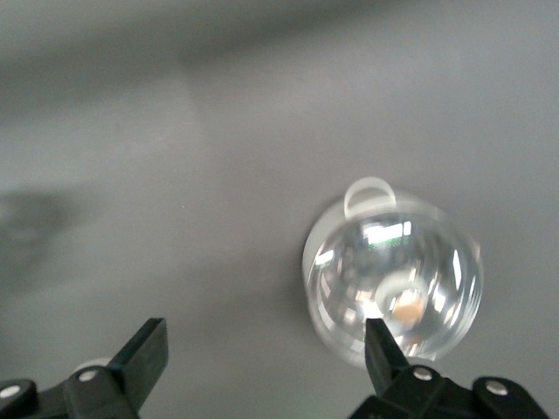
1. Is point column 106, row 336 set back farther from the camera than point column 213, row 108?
yep
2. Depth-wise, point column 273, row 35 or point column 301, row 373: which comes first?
point column 273, row 35
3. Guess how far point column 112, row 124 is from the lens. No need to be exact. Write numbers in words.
fifty-six centimetres
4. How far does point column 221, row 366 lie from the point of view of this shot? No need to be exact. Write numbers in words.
sixty-four centimetres
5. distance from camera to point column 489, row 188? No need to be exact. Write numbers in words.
fifty-six centimetres
